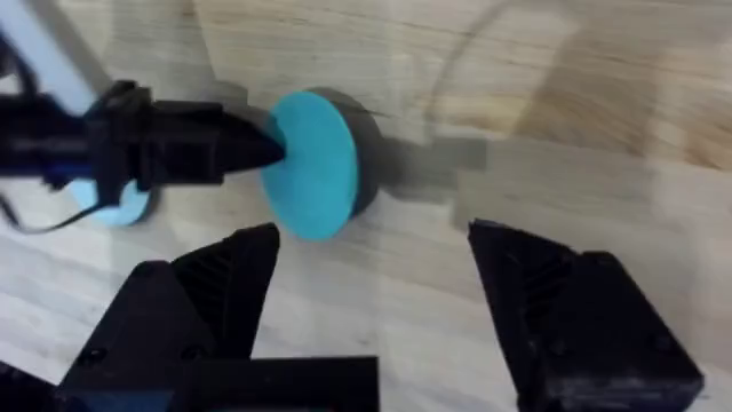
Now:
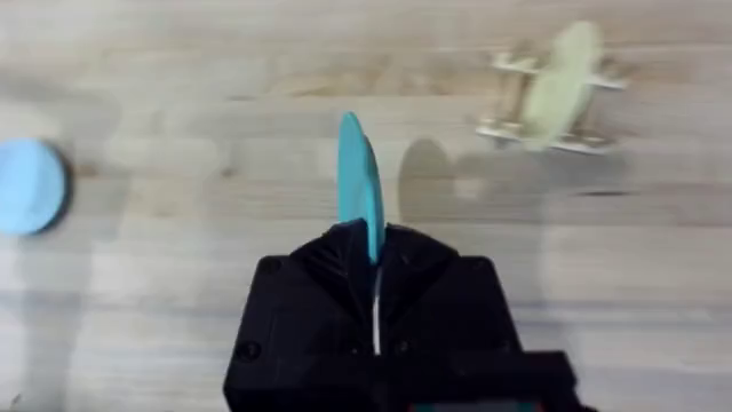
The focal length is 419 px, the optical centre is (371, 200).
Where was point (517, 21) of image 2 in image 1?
out of view
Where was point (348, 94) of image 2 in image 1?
[540, 136]
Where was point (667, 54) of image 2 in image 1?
out of view
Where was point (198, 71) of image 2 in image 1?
[312, 59]
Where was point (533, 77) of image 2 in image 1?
out of view
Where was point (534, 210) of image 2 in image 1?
out of view
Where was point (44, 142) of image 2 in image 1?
hidden
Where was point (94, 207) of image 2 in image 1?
[184, 211]
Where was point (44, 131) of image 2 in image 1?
hidden
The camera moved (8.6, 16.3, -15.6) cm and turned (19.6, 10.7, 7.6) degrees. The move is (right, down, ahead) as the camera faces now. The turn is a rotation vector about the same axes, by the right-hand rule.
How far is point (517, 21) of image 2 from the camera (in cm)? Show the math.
In image 1: out of view, so can't triangulate
Depth ≈ 43.6 cm
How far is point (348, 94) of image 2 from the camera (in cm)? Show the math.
In image 1: (540, 136)
Lens distortion: small
Corrected for the turn = (540, 136) rotated by (-19.6, -10.7, -7.6) degrees = (454, 265)
Shift in y = 265 − 94 = 171 px
Pixels from centre = 265 − 200 = 65 px
Depth = (focal length × move down − pixels from centre × move ahead) / shift = (419 × 16.3 − 65 × (-15.6)) / 171 = (6829.7 − (-1014)) / 171 = 7843.7 / 171 = 45.9 cm
